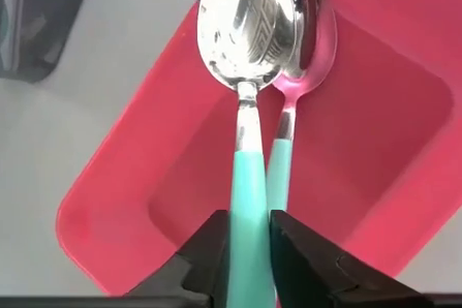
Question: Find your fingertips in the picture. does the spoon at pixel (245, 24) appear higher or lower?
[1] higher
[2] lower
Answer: [1] higher

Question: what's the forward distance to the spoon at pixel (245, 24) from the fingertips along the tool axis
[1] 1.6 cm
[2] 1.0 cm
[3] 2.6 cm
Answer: [3] 2.6 cm

